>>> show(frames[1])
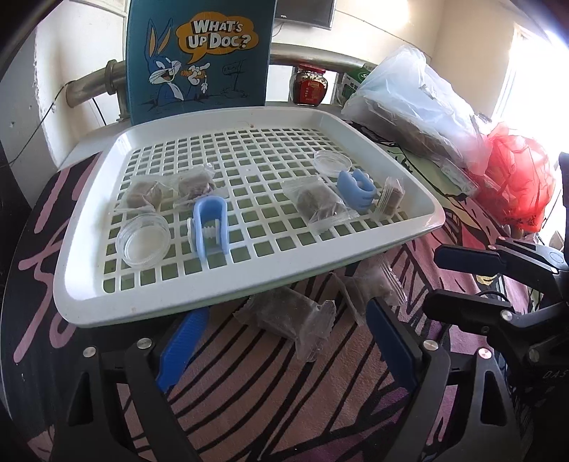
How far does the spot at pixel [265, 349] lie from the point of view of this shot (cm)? 11.2 centimetres
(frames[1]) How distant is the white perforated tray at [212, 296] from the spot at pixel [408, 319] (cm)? 13.2 centimetres
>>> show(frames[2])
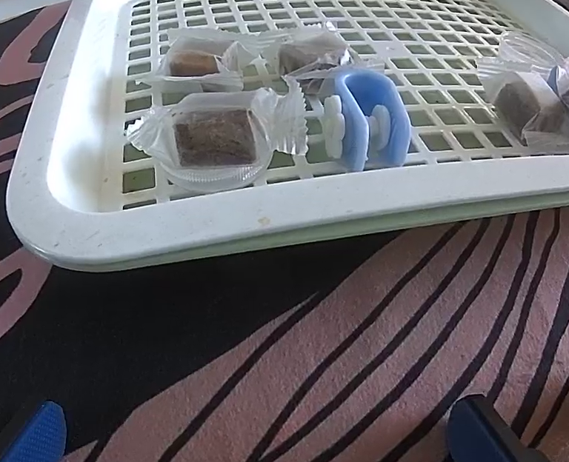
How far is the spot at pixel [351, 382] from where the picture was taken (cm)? 11.7 centimetres
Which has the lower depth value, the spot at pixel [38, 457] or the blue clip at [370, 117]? The spot at pixel [38, 457]
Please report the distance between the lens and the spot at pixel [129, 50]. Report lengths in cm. 21.0 centimetres
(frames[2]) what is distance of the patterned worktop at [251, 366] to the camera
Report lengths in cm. 11.9 centimetres
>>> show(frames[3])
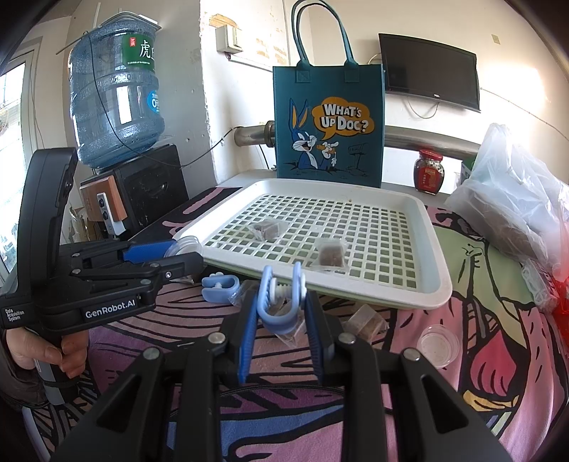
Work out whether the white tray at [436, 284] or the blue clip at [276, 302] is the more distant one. The white tray
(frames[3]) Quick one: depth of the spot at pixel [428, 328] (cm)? 15.5 centimetres
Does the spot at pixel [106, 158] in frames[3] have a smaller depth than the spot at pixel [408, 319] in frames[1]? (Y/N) N
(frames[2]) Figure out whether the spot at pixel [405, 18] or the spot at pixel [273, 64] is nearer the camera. The spot at pixel [273, 64]
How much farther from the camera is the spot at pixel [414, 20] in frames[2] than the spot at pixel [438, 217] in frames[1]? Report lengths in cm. 9.1 centimetres
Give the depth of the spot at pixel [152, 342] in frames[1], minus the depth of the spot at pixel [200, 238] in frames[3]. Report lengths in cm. -21.9 centimetres
